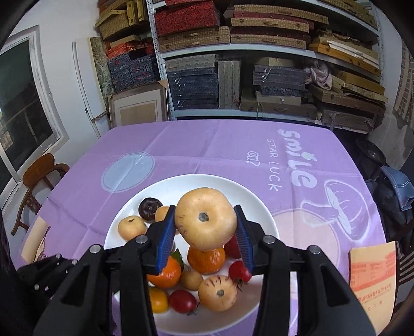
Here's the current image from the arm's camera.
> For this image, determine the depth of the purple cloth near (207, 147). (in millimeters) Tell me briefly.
The depth is 419 mm.
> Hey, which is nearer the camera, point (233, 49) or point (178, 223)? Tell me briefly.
Point (178, 223) is closer.
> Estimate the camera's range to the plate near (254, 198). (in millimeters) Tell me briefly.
About 233 mm.
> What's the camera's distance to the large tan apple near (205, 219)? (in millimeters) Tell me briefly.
That's 103 mm.
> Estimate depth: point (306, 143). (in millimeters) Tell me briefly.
Approximately 389 mm.
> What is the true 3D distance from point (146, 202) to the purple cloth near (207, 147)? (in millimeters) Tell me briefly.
Approximately 227 mm.
